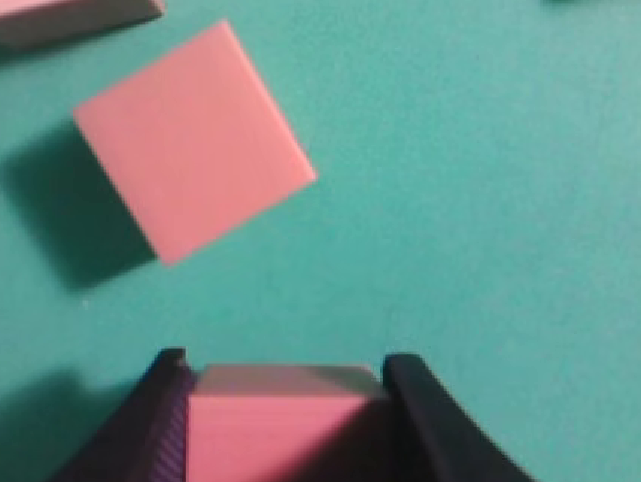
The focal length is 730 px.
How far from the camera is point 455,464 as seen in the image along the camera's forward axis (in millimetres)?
87

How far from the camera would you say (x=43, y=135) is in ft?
0.471

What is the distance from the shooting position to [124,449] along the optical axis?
87mm

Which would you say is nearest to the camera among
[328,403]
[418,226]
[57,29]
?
[328,403]

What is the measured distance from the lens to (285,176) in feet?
0.388

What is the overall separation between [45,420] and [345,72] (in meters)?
0.093

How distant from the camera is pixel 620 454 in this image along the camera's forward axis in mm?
159

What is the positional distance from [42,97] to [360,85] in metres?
0.064

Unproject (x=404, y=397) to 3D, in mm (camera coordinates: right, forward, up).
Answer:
(12, 103, -21)

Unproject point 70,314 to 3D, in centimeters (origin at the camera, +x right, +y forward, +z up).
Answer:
(-5.1, 14.8, -1.5)

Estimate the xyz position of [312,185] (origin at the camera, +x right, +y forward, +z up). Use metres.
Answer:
(-0.002, 0.149, 0.011)

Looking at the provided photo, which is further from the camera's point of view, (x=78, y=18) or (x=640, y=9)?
(x=640, y=9)

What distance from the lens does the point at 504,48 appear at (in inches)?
5.82

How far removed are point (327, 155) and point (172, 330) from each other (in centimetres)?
4.8

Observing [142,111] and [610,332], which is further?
[610,332]

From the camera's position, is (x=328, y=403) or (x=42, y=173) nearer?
(x=328, y=403)

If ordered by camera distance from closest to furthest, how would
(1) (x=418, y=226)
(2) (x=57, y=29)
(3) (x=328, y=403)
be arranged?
(3) (x=328, y=403), (2) (x=57, y=29), (1) (x=418, y=226)

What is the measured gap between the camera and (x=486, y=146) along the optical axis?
150mm

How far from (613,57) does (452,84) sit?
33mm

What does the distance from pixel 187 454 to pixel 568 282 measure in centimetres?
8.8

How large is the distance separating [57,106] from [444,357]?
0.308 feet

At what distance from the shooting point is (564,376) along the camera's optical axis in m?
0.157

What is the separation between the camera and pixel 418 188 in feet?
0.492
